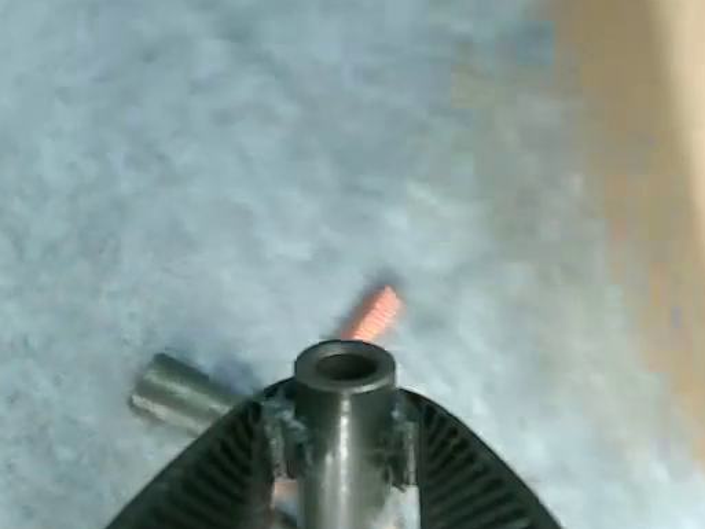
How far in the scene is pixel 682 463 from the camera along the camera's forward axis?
0.195 meters

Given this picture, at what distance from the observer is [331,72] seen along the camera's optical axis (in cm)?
16.4

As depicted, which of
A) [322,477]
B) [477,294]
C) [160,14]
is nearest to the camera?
[322,477]

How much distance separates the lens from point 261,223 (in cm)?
17.4

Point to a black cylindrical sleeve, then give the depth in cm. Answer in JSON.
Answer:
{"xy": [341, 368], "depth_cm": 11.6}

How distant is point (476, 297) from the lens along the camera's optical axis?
18.1 centimetres

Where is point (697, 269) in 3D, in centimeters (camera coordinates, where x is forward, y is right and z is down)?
(14.3, 8.1, 0.1)

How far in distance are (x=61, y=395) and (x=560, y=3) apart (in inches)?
6.90

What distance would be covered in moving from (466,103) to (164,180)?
0.084 m

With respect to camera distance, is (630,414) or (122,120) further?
(630,414)

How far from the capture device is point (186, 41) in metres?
0.161

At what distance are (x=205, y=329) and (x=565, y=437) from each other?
116 mm

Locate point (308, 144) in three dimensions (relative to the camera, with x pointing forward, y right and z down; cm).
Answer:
(16.9, -1.2, -3.2)

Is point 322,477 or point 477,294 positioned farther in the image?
point 477,294

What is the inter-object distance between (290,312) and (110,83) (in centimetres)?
7.6

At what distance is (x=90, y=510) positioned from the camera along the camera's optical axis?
0.192 meters

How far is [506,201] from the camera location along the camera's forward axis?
0.174 m

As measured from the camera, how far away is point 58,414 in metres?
0.185
